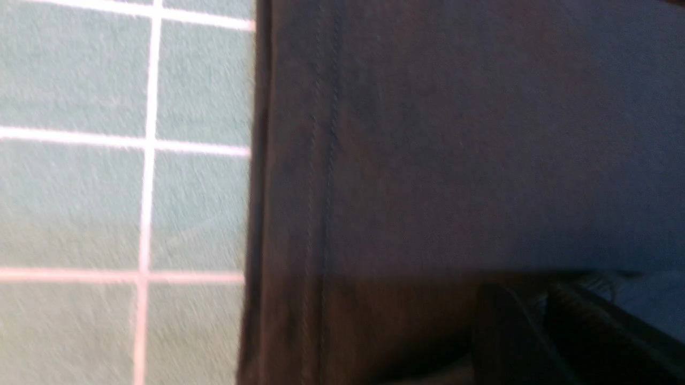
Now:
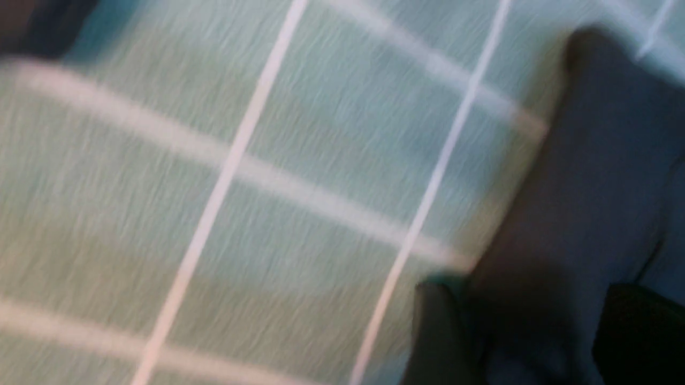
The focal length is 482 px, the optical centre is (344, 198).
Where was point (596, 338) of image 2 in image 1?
on the gripper
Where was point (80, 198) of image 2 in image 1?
out of view
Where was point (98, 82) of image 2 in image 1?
out of view
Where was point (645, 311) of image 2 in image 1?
on the gripper
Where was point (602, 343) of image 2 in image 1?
on the gripper
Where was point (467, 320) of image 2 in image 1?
on the gripper
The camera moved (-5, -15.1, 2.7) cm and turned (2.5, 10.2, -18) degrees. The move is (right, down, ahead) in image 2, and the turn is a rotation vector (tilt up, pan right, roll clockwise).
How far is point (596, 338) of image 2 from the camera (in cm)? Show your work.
Same point in image 1: it moves with the camera, so can't triangulate
Depth by eye ≈ 11.2 cm
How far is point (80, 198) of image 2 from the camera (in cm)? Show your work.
Same point in image 1: out of view, so can't triangulate
Depth by eye ≈ 8.8 cm
